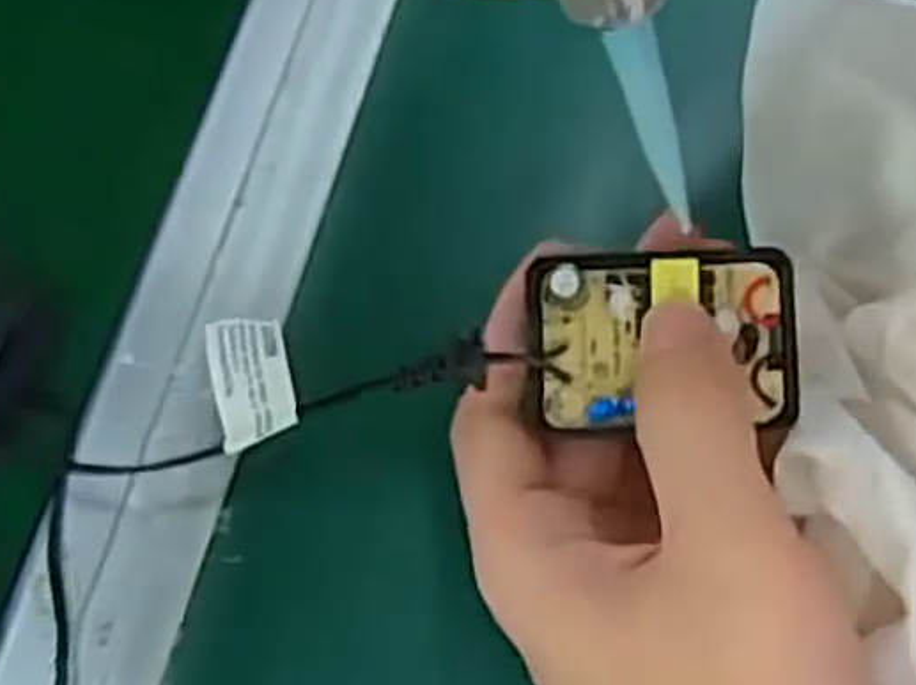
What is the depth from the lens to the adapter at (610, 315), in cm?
25.6
